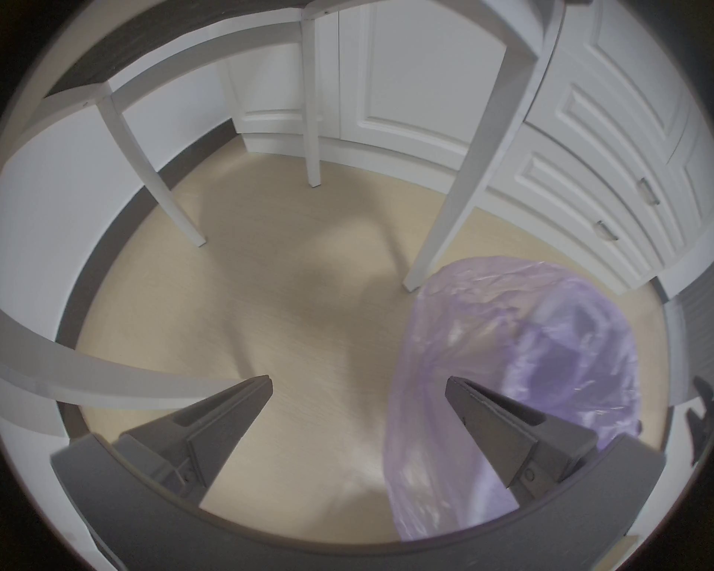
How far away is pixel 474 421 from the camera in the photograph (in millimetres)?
64

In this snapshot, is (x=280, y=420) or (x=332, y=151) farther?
(x=332, y=151)

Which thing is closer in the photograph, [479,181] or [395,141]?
[479,181]

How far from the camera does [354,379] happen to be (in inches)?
11.15

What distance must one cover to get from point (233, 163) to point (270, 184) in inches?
10.14

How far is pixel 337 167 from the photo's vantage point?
51.8 cm

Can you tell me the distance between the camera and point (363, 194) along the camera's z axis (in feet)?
1.530

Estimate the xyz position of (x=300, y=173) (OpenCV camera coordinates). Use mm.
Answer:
(-164, -332, 503)

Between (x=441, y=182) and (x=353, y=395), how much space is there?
54.3cm

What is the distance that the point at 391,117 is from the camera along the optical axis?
352mm

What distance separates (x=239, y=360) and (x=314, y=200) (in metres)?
0.390

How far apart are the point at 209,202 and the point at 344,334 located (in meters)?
0.546

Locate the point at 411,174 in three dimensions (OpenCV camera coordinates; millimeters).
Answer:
(152, -310, 476)

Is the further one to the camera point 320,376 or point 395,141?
point 395,141

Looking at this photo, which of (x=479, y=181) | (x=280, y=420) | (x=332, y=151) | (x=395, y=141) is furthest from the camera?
(x=332, y=151)

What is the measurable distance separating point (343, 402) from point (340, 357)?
0.072 m

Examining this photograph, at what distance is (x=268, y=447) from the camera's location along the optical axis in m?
0.227

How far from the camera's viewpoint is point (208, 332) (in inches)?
11.85

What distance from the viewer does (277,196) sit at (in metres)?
0.456

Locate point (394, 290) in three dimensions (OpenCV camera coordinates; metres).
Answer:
(0.070, 0.008, 0.353)

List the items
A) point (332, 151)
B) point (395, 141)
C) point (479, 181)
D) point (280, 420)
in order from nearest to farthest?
point (479, 181) → point (280, 420) → point (395, 141) → point (332, 151)

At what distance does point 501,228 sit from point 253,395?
618 millimetres

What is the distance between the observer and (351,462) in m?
0.225
